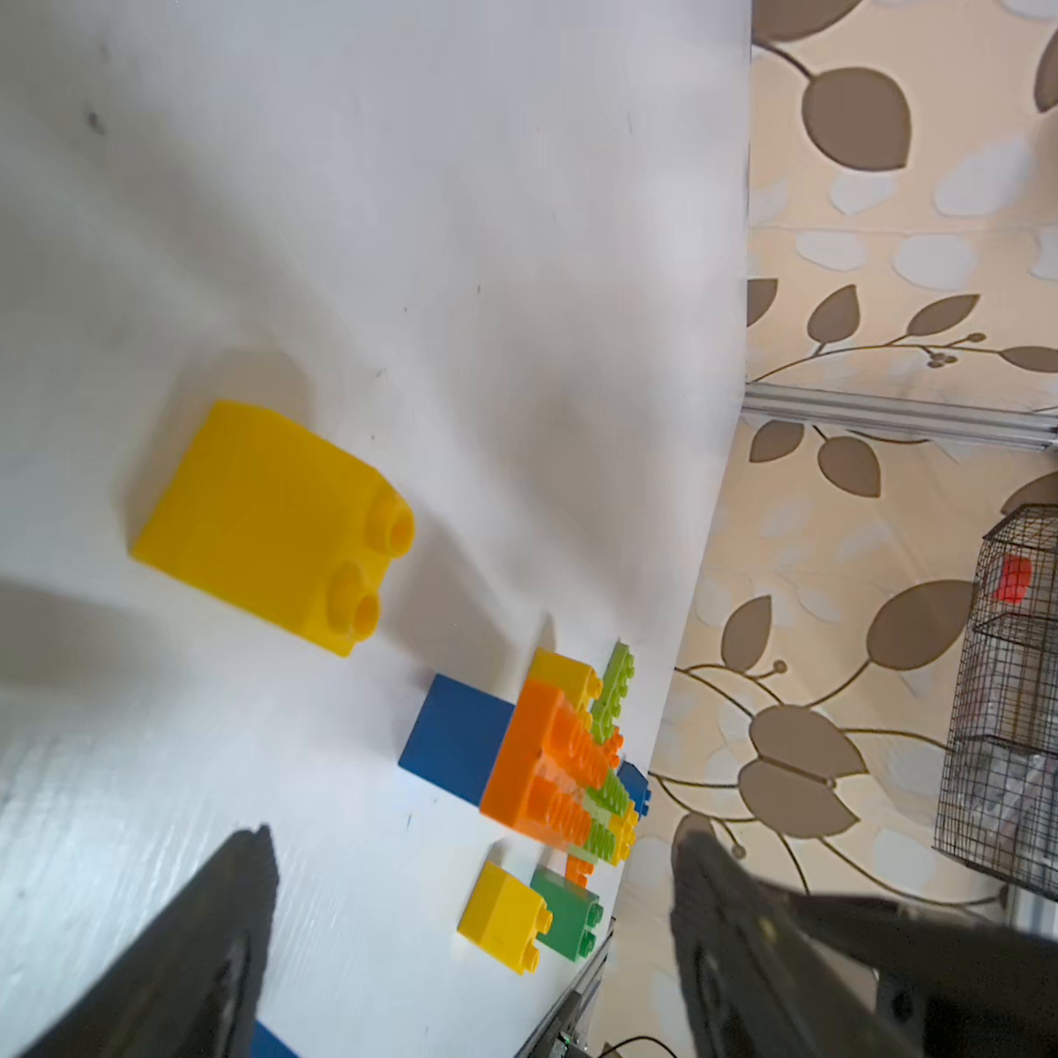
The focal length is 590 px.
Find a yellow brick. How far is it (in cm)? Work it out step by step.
Pixel: (279, 523)
Edges: (177, 472), (385, 573)
Size in pixels = √((385 − 177)² + (573 − 472)²) = 231 px
Actual size ≈ 4.0 cm
Distance from the camera = focal length × actual size / size in pixels = 590 × 4.0 / 231 = 10.2 cm
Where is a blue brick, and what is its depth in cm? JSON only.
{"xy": [450, 751], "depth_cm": 19.3}
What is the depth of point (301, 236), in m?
0.118
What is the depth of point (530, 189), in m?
0.193
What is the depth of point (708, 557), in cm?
88.0
